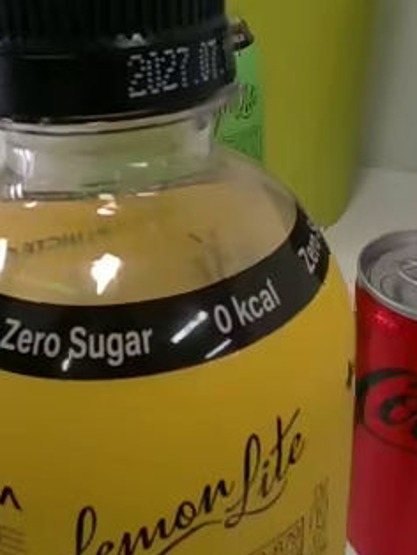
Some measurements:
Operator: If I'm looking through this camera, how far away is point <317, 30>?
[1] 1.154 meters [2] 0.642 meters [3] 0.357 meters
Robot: [3] 0.357 meters
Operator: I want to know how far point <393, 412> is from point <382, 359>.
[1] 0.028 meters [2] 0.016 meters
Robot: [2] 0.016 meters
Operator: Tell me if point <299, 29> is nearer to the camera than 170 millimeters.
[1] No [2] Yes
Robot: [1] No
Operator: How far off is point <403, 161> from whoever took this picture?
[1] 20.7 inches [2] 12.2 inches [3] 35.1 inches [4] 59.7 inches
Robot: [1] 20.7 inches
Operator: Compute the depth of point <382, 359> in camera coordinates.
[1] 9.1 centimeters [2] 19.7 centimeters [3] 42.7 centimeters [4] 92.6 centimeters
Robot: [2] 19.7 centimeters
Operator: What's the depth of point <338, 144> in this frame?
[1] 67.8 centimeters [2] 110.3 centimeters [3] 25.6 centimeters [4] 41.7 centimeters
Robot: [4] 41.7 centimeters
